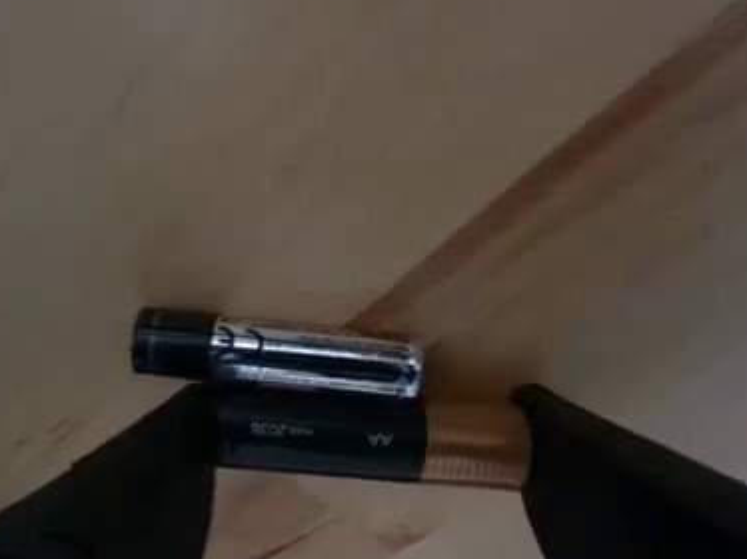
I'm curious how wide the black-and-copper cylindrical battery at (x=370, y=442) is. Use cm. Just about 1.2 centimetres.
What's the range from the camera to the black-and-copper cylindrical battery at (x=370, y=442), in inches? 3.8 inches.
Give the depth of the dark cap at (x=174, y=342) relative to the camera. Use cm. Maybe 9.6 centimetres.
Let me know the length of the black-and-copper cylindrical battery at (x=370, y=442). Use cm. Somewhere around 4.7 centimetres.
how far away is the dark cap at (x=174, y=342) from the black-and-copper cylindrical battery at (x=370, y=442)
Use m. That's roughly 0.033 metres.
